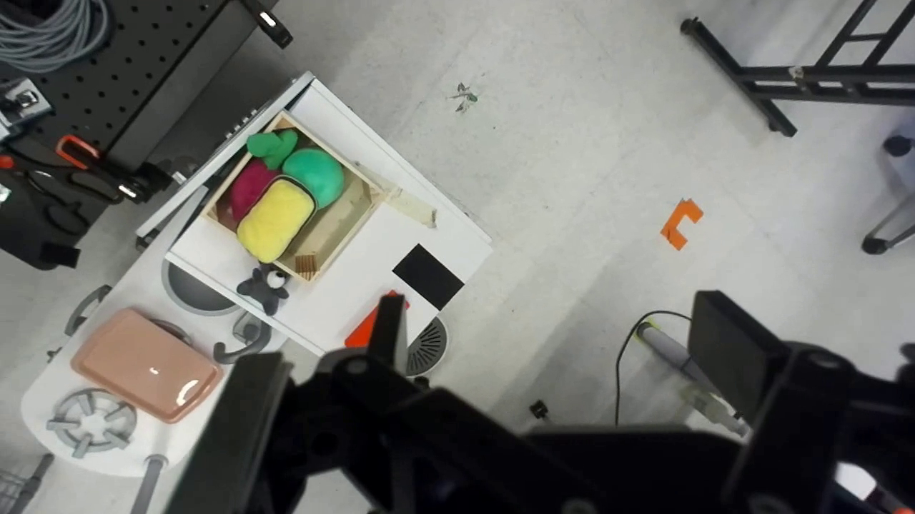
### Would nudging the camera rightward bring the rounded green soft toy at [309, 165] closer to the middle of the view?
No.

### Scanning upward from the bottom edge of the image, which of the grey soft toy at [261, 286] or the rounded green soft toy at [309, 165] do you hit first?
The grey soft toy.

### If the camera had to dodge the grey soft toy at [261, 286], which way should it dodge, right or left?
Right.

